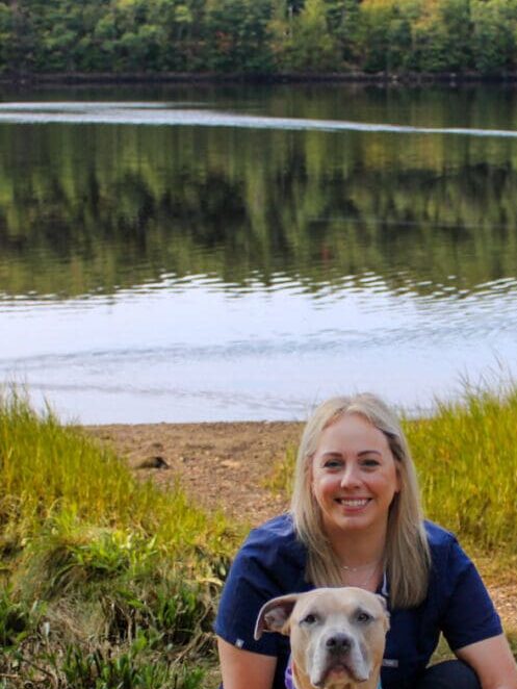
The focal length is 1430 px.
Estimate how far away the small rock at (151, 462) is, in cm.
869.5
